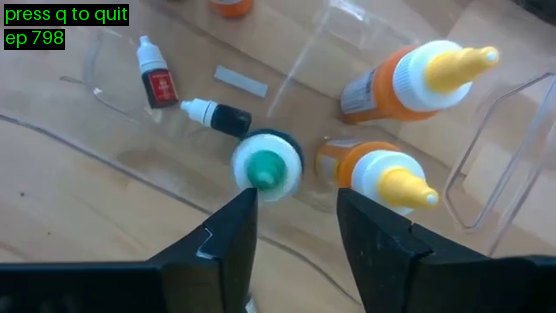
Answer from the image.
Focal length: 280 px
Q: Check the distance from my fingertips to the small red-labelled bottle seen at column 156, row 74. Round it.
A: 14 cm
